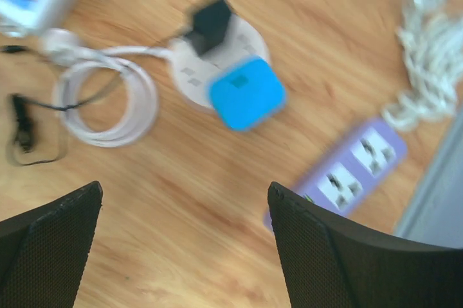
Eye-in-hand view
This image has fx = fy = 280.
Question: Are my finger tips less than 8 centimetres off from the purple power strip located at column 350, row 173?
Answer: No

